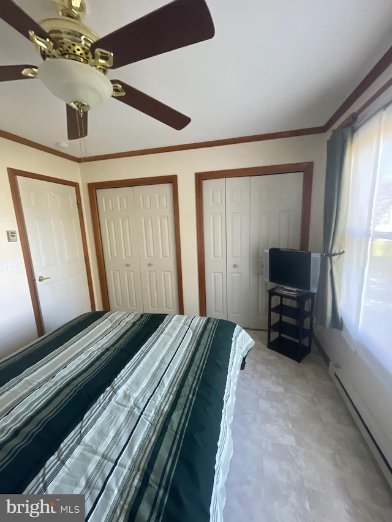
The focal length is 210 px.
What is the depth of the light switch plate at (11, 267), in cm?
207.8
